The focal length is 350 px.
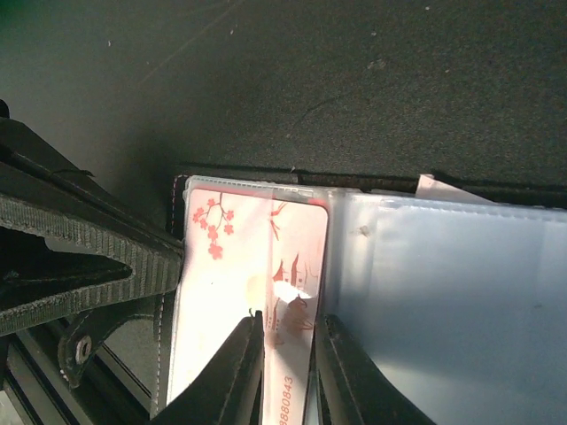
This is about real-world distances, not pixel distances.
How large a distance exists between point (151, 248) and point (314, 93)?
71mm

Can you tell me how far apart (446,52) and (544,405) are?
0.078 meters

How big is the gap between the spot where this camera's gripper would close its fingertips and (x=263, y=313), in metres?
0.016

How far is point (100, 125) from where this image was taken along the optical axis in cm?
16.7

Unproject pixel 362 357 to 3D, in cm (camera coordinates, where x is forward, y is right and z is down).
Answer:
(6.7, 1.6, 2.8)

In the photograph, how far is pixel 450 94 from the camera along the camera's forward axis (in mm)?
81

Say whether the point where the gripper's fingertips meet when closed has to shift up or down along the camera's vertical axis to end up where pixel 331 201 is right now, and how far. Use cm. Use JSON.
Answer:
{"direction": "up", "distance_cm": 3.7}

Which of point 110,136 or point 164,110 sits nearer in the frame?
point 164,110

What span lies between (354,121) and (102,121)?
0.129m

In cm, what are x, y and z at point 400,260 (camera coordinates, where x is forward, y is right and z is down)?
(8.2, 2.8, 1.1)

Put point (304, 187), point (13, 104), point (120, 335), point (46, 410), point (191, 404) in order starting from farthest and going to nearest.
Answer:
1. point (13, 104)
2. point (46, 410)
3. point (120, 335)
4. point (304, 187)
5. point (191, 404)

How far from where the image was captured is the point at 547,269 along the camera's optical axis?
0.067 m

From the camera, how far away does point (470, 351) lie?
0.075 m

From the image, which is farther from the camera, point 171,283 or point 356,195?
point 171,283

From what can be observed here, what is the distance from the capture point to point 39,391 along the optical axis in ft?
0.677

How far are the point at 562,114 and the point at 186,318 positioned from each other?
4.84 inches

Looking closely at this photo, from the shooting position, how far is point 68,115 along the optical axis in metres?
0.185

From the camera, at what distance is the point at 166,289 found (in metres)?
0.122

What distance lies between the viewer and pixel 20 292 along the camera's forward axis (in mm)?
115

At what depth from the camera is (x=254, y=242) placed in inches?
4.26

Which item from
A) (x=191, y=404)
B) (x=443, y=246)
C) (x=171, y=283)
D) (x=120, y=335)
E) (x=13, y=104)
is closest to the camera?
(x=191, y=404)

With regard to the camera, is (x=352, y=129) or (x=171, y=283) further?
(x=171, y=283)

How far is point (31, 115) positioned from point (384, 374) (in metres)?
0.241

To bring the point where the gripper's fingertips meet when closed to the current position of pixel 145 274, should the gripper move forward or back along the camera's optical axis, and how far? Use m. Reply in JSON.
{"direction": "forward", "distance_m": 0.021}

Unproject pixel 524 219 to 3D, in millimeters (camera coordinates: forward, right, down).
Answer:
(69, 49, 1)

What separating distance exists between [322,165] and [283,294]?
1.58 inches

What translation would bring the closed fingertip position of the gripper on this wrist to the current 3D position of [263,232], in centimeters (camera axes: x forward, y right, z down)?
(1.0, -0.8, -2.8)
